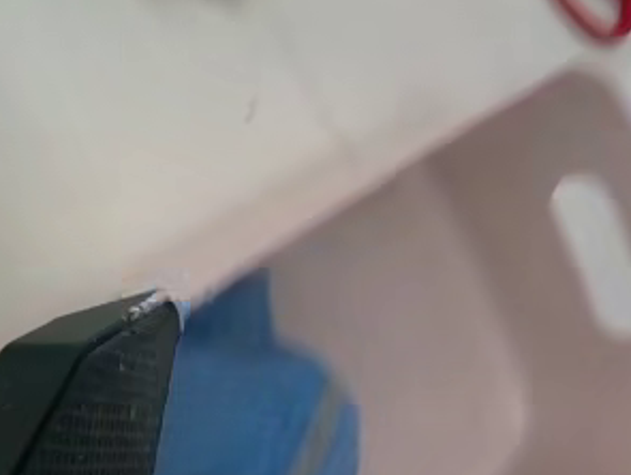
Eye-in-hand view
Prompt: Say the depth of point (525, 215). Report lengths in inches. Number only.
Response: 12.6

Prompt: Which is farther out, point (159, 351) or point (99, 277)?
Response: point (99, 277)

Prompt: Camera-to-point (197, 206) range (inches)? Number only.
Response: 10.7

